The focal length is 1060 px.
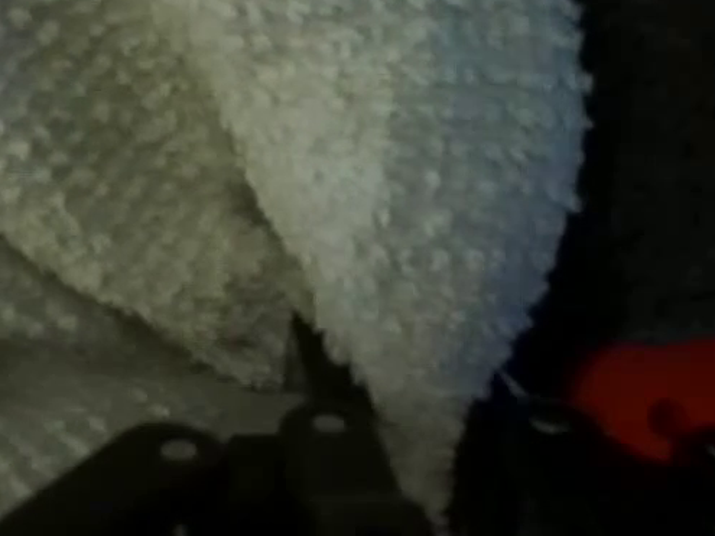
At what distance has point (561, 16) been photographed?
143mm

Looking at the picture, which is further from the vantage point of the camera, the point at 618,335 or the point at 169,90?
the point at 618,335

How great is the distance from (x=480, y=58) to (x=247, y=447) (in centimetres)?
5.7

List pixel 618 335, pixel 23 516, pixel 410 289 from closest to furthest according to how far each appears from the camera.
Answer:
pixel 23 516 < pixel 410 289 < pixel 618 335

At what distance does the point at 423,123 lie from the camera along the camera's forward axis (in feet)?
0.447

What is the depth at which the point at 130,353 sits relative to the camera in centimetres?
15.9

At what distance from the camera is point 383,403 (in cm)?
14.7

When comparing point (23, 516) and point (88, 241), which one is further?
point (88, 241)

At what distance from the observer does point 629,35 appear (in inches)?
7.06

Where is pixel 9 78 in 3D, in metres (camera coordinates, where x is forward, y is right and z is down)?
(0.137, -0.047, -0.026)

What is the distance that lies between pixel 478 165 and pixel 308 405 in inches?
1.49

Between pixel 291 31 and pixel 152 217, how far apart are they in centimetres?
3.6

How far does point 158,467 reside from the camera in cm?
11.5

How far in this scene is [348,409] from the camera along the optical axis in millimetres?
133

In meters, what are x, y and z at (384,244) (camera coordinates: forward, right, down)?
(0.139, 0.003, -0.003)

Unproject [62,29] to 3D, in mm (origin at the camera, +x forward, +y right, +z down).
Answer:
(139, -40, -32)

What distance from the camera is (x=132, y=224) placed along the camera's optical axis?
152mm

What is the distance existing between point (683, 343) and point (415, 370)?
0.227 ft

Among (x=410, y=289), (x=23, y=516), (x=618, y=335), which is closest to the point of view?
(x=23, y=516)

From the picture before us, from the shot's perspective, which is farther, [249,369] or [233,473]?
[249,369]

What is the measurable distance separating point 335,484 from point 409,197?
4.1cm

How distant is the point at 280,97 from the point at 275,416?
0.046 metres

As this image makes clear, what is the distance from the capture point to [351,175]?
13.8cm
